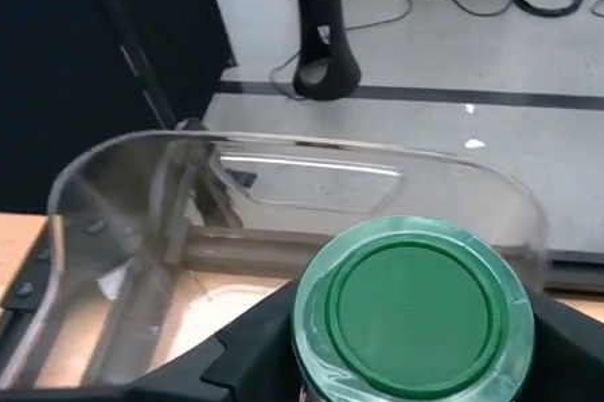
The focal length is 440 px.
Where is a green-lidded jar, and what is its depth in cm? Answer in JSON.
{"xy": [410, 322], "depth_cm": 7.8}
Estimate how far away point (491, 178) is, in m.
0.15
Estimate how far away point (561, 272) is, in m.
0.23
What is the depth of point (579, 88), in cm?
161.8
